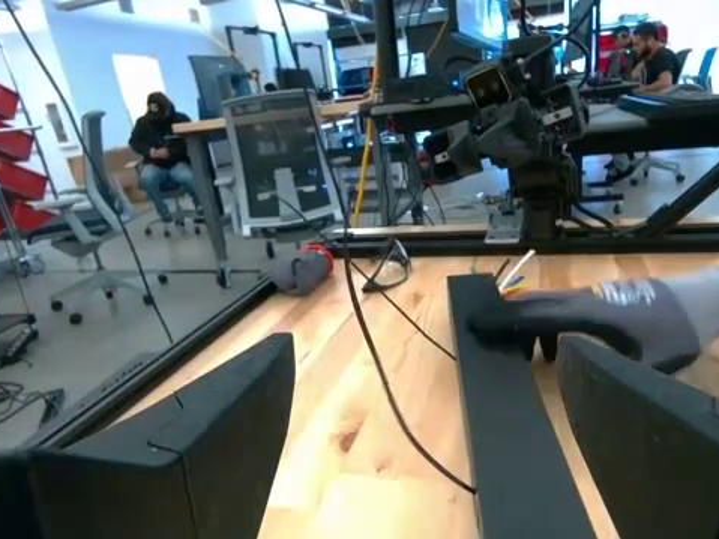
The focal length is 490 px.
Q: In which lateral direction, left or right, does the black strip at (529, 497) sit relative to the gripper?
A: Right.
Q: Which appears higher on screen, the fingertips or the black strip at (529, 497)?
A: The fingertips.
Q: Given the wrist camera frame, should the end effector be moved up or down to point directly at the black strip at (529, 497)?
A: Down.
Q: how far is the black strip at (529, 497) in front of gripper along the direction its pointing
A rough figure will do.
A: 7 cm.
